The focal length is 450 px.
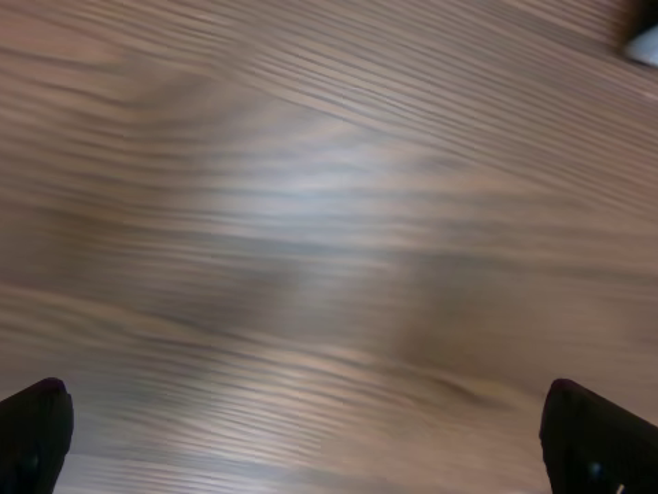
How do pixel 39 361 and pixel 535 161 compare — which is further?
pixel 535 161

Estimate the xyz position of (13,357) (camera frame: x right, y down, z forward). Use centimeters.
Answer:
(-15.4, 5.4, 20.5)

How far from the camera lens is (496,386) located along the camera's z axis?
0.916ft

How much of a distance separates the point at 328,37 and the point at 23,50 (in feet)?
0.477

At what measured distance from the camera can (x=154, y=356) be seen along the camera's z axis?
0.732ft

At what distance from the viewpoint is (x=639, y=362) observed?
0.306 meters

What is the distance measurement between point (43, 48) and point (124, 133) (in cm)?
5.1

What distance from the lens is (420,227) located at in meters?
0.255

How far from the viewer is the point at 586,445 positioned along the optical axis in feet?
0.272

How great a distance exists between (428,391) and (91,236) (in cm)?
20.5

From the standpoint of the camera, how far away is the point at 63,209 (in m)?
0.205

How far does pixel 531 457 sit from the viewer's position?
29.1cm

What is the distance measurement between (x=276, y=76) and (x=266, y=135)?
3.0 cm

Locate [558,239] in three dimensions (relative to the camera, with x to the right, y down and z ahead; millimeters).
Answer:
(140, -5, 280)

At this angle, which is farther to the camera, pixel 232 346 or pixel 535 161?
pixel 535 161

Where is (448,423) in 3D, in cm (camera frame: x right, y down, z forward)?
(7.2, 10.6, 27.3)

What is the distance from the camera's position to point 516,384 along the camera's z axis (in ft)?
0.927

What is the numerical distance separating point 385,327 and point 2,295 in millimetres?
197

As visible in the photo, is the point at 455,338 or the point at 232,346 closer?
the point at 232,346

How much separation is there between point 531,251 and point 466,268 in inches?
1.72

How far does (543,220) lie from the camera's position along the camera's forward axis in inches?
10.85
